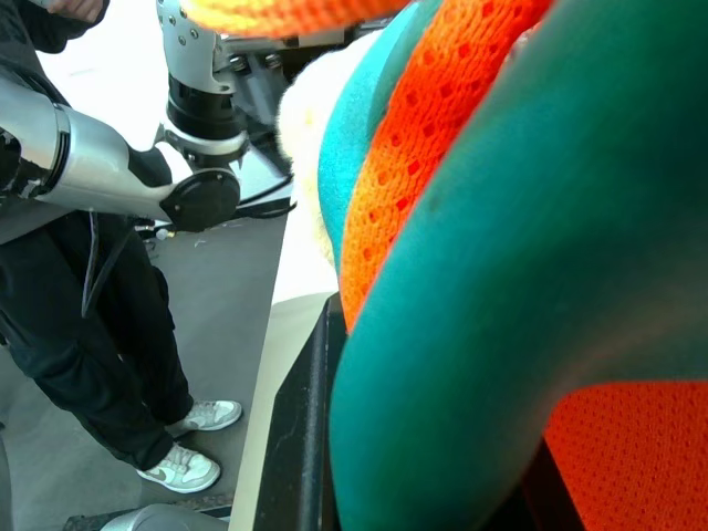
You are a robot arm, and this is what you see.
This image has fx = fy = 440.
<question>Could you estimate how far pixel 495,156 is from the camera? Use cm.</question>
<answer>It's roughly 4.8 cm from the lens.</answer>
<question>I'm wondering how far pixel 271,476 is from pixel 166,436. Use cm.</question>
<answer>~101.3 cm</answer>
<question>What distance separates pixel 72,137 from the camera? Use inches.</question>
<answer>The camera is 11.2 in from pixel 72,137.</answer>
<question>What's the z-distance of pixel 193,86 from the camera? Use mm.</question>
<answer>Around 290 mm.</answer>
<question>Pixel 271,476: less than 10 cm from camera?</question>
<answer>yes</answer>
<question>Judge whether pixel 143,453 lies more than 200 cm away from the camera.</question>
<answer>no</answer>
